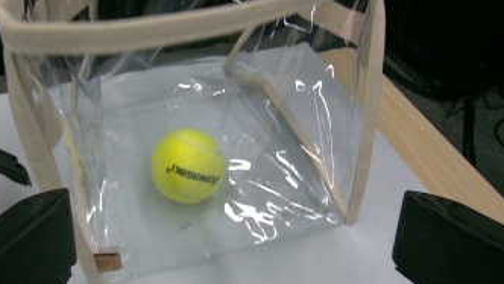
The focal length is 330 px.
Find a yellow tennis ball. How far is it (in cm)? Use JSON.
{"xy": [185, 167], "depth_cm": 27.4}
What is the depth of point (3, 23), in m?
0.111
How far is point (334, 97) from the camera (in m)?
0.419
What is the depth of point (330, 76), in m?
0.443
